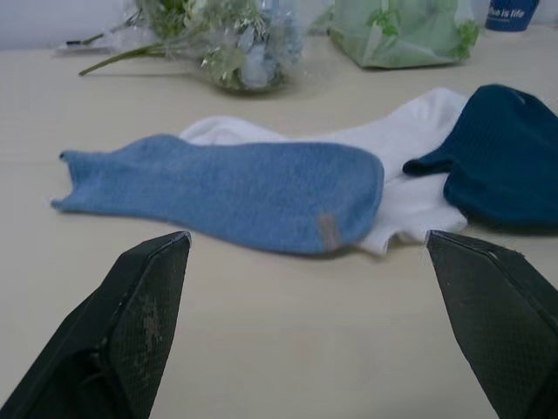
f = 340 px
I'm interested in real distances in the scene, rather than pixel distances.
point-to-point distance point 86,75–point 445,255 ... 53.5 centimetres
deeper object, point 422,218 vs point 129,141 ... point 129,141
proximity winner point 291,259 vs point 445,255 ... point 445,255
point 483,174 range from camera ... 22.4 centimetres
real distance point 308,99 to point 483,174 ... 19.9 centimetres
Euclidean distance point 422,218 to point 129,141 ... 25.0 centimetres
